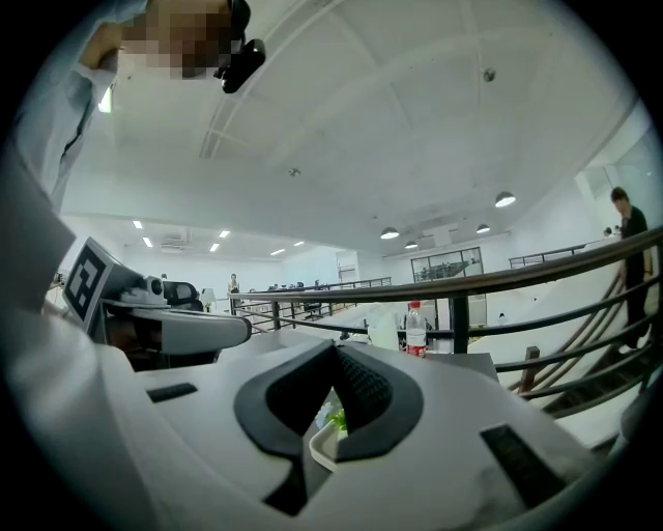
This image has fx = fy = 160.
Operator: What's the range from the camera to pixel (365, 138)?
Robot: approximately 239 cm
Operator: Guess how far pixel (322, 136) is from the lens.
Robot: approximately 229 cm
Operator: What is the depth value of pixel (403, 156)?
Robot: approximately 276 cm
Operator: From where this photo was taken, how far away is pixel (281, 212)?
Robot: approximately 326 cm
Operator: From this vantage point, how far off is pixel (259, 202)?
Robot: approximately 292 cm
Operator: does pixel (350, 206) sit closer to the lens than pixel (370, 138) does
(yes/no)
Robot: no
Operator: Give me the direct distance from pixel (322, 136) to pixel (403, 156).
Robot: approximately 173 cm
